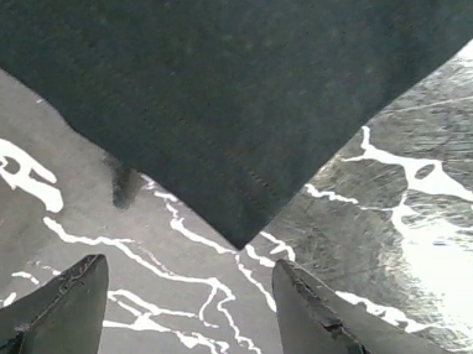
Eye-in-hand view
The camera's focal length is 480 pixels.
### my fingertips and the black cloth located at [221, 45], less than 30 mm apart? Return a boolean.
False

